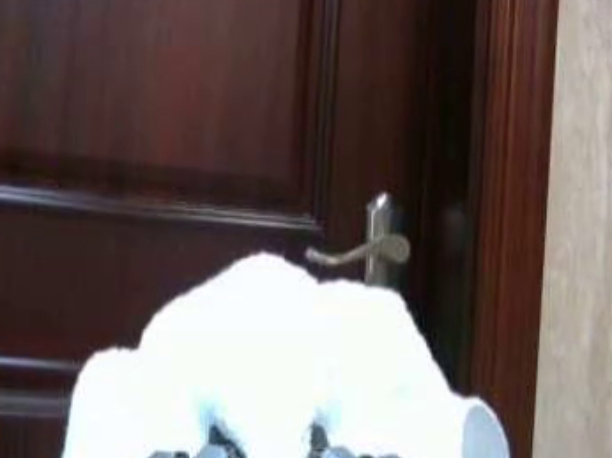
For this image, determine the depth of the cloth @ 280,405. Measure in centimeters. Leave out the unit.
Answer:
18.8
For this image, determine the depth of the spot at 278,319. Measure in centimeters. Leave out the unit.
Answer:
20.4
For this image, determine the depth of the spot at 374,133. Measure in centimeters. Leave out the unit.
Answer:
69.4
For this image, determine the depth of the spot at 595,250. Measure in centimeters. Leave out the unit.
Answer:
65.3
For this image, determine the depth of the spot at 236,6. Measure in centimeters. Leave out the unit.
Answer:
65.8
For this image, determine the depth of the spot at 71,16. Measure in centimeters. Leave out the unit.
Answer:
61.1
Can you tell how far the spot at 598,121 is from the camera in centimeters? Leave out the unit.
Answer:
65.6
how far the spot at 236,6 from the cloth @ 280,405
Measure in centimeters. Leave out the unit.
Answer:
53.0
